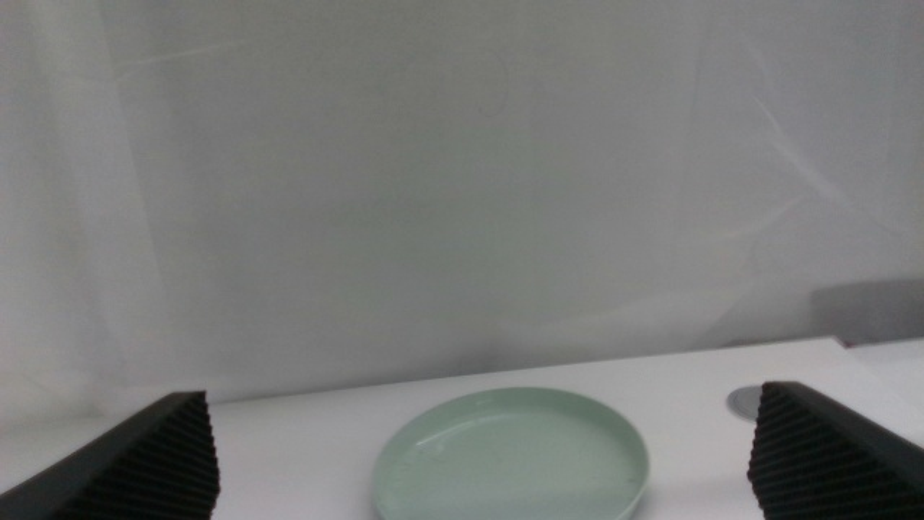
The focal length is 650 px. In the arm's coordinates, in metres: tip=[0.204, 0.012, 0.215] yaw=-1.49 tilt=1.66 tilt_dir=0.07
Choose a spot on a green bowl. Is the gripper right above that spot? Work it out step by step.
Green bowl: pixel (514, 461)
Spot straight below the gripper: below the image
Gap right in the image: about 0.009 m
Gap up in the image: about 0.307 m
Image right, in the arm's axes = (cos(yaw), sin(yaw)) = (cos(-1.49), sin(-1.49)) = (0.081, -0.997)
Image up, in the arm's axes = (-sin(yaw), cos(yaw)) = (0.997, 0.081)
Move = gap right * image right + gap up * image up = 0.009 * (0.081, -0.997) + 0.307 * (0.997, 0.081) = (0.307, 0.016) m
New position = tip + move = (0.204, 0.012) + (0.307, 0.016) = (0.511, 0.028) m
Length of the move = sqrt(0.307^2 + 0.016^2) = 0.307 m
Lined up (within 0.02 m)? 0.307 >= 0.02, so no
